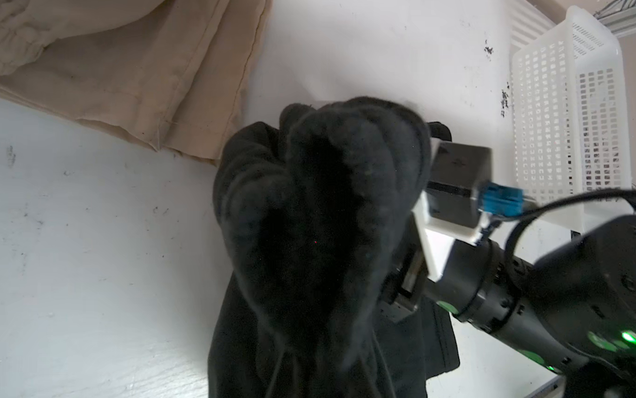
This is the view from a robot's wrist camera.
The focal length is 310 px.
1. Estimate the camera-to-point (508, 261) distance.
About 22.2 cm
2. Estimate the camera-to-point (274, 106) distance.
About 30.3 cm
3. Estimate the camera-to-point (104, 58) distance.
About 22.0 cm
